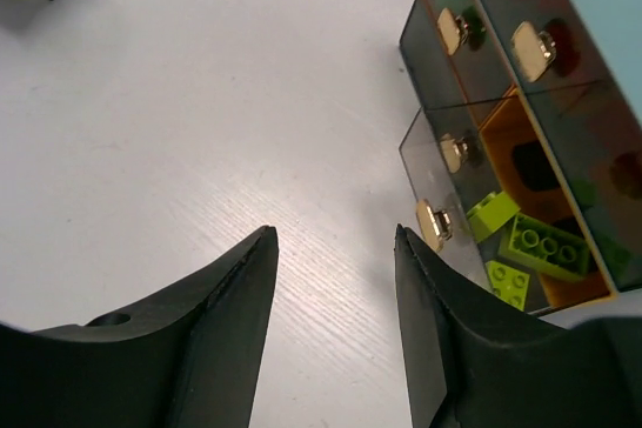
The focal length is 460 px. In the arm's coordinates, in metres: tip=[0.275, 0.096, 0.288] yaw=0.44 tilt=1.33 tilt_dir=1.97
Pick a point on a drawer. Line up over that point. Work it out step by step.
Drawer: pixel (474, 55)
Spot straight below the gripper: (292, 340)
Gap right in the picture ≈ 0.133 m
Gap up in the picture ≈ 0.220 m
Picture right, in the arm's axes = (cos(yaw), sin(yaw)) = (cos(0.44), sin(0.44)) = (0.905, 0.426)
Picture up, in the arm's axes = (-sin(yaw), cos(yaw)) = (-0.426, 0.905)
Move = gap right * picture right + gap up * picture up = 0.133 * (0.905, 0.426) + 0.220 * (-0.426, 0.905) = (0.027, 0.256) m
Goal = tip + move = (0.275, 0.096) + (0.027, 0.256) = (0.302, 0.352) m
Length of the move = sqrt(0.027^2 + 0.256^2) = 0.257 m
Lined up before the move (within 0.02 m)? 0.257 >= 0.02, so no
